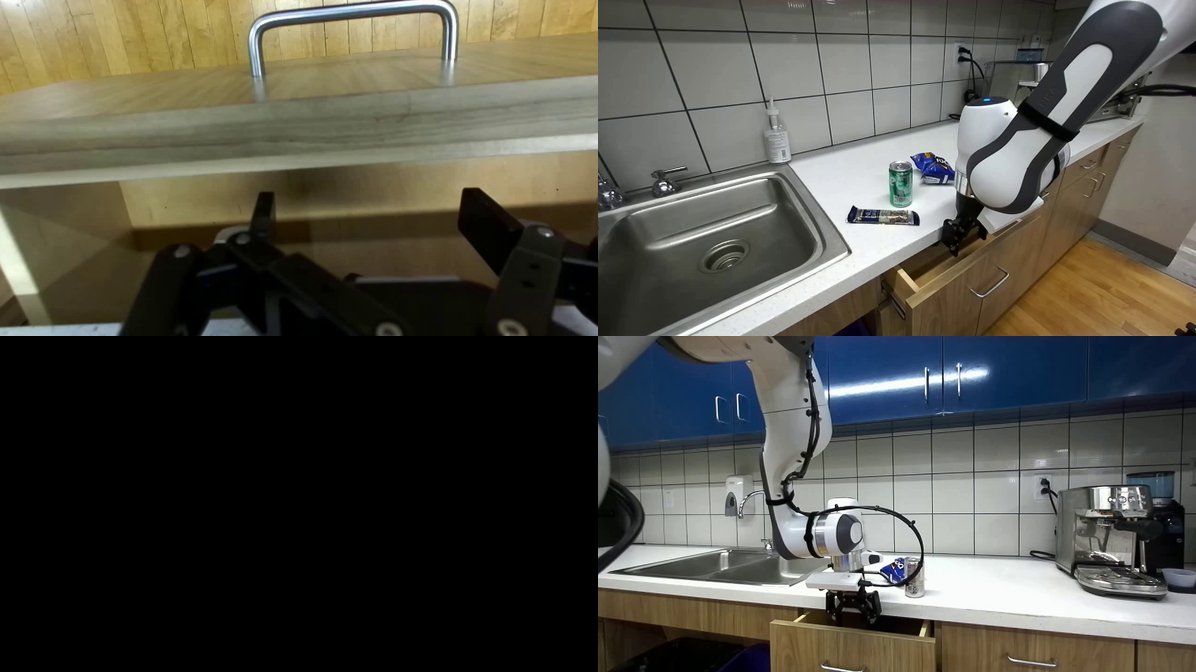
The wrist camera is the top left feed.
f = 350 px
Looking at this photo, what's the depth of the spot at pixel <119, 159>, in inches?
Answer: 5.1 in
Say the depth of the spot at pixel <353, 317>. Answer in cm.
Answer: 7.4 cm
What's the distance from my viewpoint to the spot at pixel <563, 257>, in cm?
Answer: 10.9 cm
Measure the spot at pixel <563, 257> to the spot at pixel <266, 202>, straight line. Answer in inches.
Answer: 4.1 in
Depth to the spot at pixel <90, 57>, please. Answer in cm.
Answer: 90.8 cm
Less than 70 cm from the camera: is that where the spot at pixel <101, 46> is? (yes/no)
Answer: no
